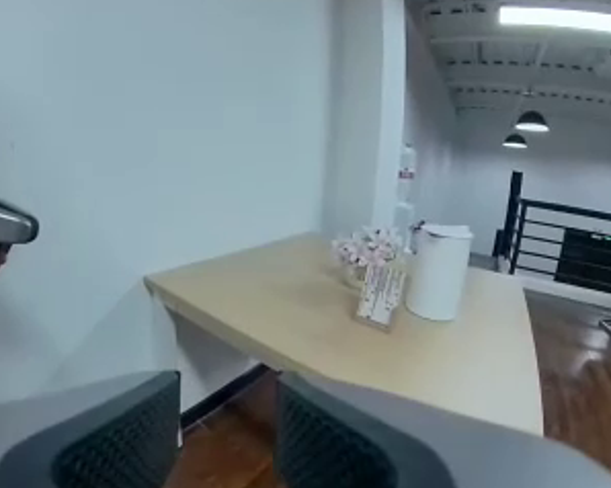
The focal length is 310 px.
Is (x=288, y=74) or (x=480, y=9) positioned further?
(x=480, y=9)

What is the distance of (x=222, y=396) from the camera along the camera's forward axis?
1.321 m

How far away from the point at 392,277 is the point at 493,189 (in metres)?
4.581

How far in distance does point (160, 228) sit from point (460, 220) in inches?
187.95

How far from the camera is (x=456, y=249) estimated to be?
0.767 m

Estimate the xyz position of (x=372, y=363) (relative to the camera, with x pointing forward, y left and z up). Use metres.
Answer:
(0.622, -0.139, -0.240)

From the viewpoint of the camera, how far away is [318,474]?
0.081 meters

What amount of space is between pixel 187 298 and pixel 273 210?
0.643 metres

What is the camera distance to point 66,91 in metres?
0.531

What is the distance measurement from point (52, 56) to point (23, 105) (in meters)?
0.139

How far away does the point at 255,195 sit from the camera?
3.917 feet

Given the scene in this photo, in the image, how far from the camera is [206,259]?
1.041 meters

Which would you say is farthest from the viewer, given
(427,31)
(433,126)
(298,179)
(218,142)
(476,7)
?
(433,126)

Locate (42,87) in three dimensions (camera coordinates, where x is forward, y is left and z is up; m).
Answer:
(0.479, 0.574, 0.357)

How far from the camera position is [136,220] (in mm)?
777

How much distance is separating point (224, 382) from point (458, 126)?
4.745m

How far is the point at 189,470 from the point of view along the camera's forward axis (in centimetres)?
100.4

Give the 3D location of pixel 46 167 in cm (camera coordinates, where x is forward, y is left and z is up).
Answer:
(53.5, 58.7, 17.5)

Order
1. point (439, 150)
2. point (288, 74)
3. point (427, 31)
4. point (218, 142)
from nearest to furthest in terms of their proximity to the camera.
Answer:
point (218, 142), point (288, 74), point (427, 31), point (439, 150)

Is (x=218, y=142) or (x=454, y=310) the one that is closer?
(x=454, y=310)

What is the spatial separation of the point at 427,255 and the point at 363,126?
1077mm

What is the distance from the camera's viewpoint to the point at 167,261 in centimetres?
89.7
